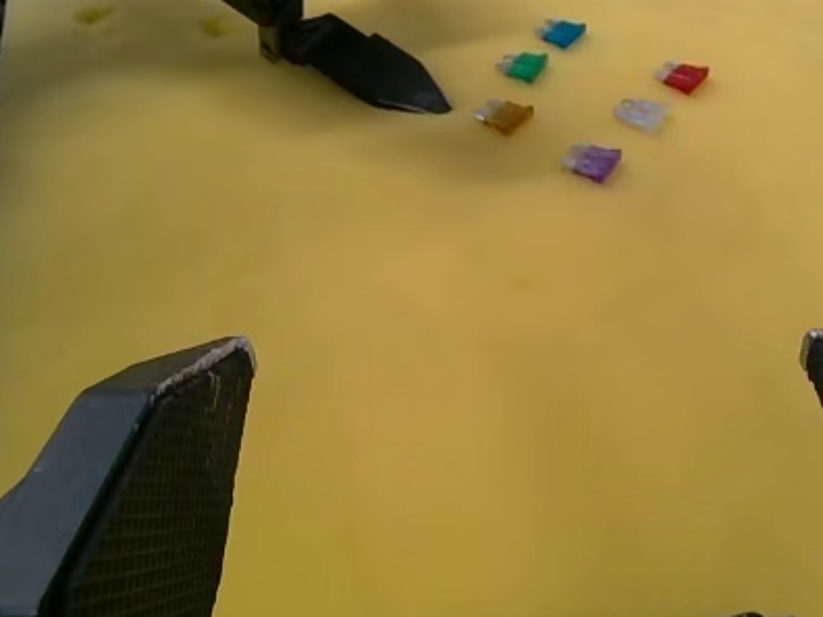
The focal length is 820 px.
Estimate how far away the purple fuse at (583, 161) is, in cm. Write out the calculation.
True size ≈ 1.9 cm
Edges: (564, 158), (615, 167)
Size in the image = √((615 - 564)² + (167 - 158)²) = 52 px
Distance from the camera = focal length · true size / size in the image = 820 · 1.9 / 52 = 30.0 cm
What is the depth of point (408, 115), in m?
0.32
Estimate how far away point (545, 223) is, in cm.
27.6
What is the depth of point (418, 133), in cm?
31.0
